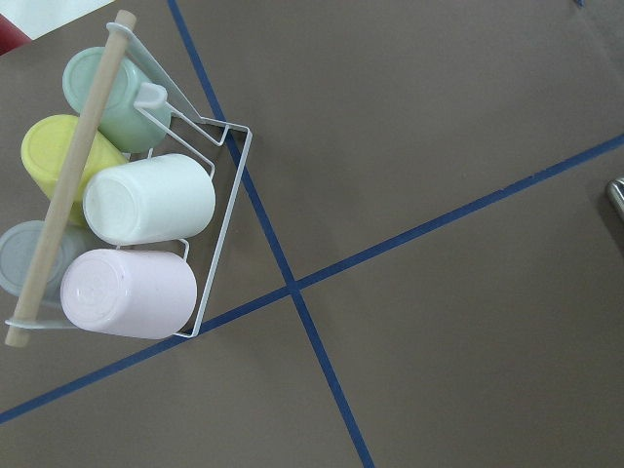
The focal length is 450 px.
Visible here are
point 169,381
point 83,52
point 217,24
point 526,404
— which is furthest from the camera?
point 217,24

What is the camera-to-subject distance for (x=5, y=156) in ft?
1.709

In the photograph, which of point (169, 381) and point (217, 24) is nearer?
point (169, 381)

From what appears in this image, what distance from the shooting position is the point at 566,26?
0.478 meters

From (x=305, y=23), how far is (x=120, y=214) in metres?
0.316

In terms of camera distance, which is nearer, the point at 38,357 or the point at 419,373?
the point at 419,373

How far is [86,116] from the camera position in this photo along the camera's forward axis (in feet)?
1.070

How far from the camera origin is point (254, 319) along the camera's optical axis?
18.22 inches

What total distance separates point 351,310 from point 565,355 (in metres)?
0.205

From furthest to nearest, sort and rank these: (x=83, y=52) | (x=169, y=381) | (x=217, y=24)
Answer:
1. (x=217, y=24)
2. (x=169, y=381)
3. (x=83, y=52)

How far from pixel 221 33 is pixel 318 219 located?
245 millimetres

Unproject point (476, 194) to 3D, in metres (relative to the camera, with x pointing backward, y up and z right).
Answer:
(-0.460, 0.043, 0.166)

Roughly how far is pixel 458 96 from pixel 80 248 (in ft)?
1.278

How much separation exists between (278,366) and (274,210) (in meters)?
0.160

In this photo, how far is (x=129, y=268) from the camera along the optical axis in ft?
1.049

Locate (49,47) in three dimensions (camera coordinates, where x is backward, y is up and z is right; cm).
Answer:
(-54.0, 22.7, -31.5)

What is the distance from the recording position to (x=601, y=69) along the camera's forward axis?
468 millimetres

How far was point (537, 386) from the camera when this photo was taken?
1.396 ft

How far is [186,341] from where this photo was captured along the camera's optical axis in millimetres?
466

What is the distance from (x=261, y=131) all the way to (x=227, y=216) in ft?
0.332

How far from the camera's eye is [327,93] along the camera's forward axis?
1.619 feet

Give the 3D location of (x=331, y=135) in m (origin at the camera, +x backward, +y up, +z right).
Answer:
(-0.486, 0.109, 0.020)

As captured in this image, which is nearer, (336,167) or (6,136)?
(336,167)
